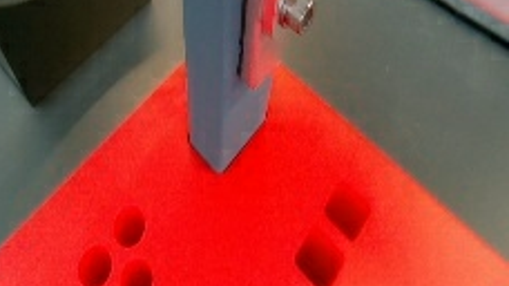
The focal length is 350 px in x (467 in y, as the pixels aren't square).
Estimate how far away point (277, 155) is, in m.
0.184
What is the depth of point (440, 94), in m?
0.265
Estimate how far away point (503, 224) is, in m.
0.221
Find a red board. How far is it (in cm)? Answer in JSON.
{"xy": [313, 267], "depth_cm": 18.2}
